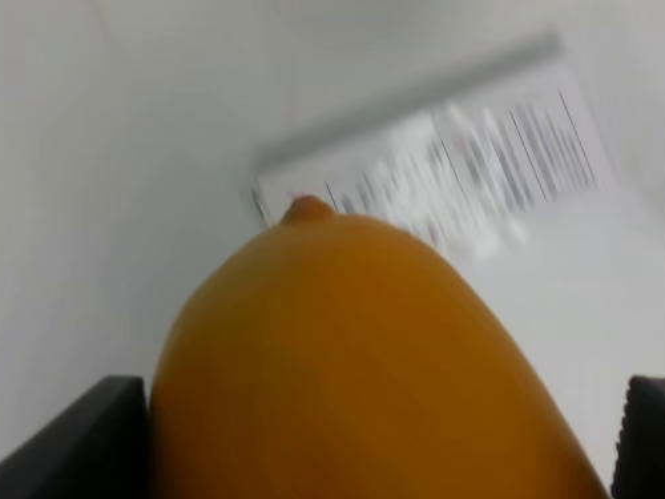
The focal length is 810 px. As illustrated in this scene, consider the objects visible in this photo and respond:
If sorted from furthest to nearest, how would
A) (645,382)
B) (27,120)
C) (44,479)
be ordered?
(27,120) → (645,382) → (44,479)

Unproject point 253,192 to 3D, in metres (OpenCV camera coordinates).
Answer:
(-0.037, -0.027, 0.378)

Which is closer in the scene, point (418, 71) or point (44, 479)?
point (44, 479)

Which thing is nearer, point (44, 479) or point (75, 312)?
point (44, 479)

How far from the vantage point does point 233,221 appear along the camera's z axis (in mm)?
378

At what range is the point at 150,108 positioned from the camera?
0.376m

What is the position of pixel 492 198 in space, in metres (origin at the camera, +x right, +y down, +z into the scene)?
(0.076, -0.024, 0.378)

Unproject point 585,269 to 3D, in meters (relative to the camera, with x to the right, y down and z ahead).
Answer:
(0.121, 0.010, 0.382)

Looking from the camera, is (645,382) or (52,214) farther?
(52,214)

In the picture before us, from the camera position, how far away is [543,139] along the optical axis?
0.378 metres

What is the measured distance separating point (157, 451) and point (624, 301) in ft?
1.042

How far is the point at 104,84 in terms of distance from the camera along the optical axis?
0.376 metres

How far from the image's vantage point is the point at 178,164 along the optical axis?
0.377 meters

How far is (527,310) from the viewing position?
0.381 m

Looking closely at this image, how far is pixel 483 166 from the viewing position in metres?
0.378

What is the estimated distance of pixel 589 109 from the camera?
1.248ft

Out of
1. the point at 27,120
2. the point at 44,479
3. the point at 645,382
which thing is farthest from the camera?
the point at 27,120

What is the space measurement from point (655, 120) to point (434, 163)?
4.25 inches

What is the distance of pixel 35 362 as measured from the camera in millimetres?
378

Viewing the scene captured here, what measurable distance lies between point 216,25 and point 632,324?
24.0 centimetres

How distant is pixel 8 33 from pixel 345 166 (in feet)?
0.535

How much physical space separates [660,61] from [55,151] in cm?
28.5

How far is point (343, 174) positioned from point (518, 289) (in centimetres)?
9.9
